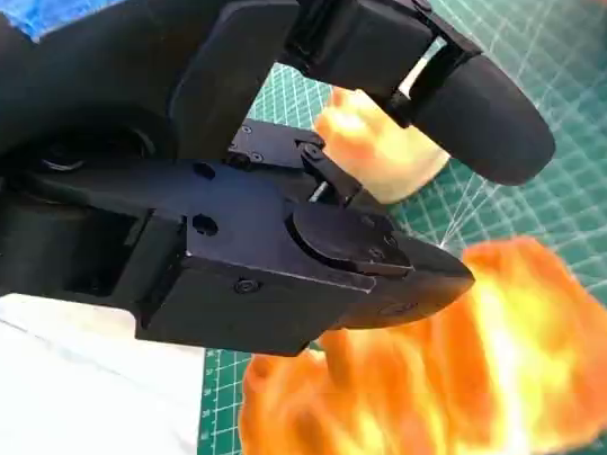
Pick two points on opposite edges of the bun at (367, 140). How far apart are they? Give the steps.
True span ≈ 6.4 cm
Opposite edges: (325, 106), (424, 185)
Span in the image = √((424 - 325)² + (185 - 106)²) = 127 px
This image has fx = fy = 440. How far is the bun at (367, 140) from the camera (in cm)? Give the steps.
Depth = focal length × true span / span in the image = 440 × 6.4 / 127 = 22.2 cm
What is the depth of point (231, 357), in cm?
21.4
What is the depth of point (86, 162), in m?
0.06
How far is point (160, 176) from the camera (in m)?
0.07
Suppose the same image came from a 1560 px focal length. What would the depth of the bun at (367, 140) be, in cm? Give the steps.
Depth = focal length × true span / span in the image = 1560 × 6.4 / 127 = 78.6 cm
